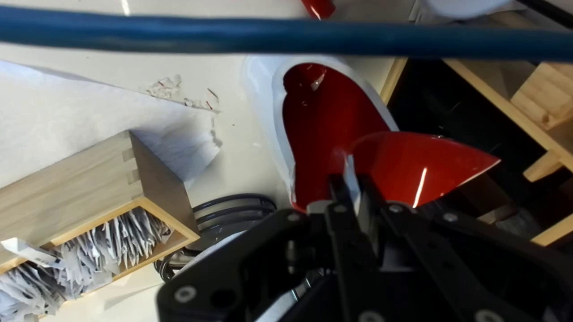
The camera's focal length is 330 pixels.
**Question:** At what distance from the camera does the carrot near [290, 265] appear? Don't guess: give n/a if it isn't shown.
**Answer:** n/a

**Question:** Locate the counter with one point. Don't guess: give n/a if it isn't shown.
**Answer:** [232, 154]

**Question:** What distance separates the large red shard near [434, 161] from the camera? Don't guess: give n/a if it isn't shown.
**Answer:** About 6.8 inches.

